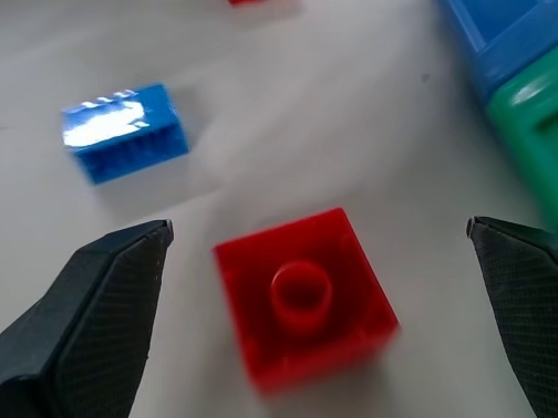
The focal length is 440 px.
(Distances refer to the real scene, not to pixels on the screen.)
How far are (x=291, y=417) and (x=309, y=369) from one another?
12 mm

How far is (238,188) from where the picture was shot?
0.143m

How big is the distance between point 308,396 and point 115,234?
0.058 m

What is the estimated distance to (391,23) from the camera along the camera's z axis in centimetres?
18.6

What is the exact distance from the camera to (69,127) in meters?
0.138

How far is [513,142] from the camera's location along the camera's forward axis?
0.378ft

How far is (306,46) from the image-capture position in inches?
7.13

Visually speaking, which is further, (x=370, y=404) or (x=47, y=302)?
(x=370, y=404)

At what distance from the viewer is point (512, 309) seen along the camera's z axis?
0.270ft

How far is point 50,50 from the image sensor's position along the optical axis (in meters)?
0.188

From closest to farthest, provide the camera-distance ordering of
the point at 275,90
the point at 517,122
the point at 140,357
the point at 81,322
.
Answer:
the point at 81,322
the point at 140,357
the point at 517,122
the point at 275,90

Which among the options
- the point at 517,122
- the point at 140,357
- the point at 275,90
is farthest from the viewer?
the point at 275,90

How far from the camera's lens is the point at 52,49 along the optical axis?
18.9cm

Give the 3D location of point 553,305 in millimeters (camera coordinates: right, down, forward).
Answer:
(45, 16, 69)

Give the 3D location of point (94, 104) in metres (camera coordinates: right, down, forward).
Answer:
(-0.059, -0.034, 0.143)

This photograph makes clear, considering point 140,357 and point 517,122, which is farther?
point 517,122

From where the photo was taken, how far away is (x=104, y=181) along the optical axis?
0.149 meters

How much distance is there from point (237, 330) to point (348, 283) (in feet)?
0.093

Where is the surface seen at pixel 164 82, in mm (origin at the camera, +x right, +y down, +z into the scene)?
(-45, -50, 174)

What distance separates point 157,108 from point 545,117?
0.113 m

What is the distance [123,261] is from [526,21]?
0.122m

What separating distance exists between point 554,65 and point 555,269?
0.068 meters

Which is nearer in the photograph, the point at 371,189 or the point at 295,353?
the point at 295,353
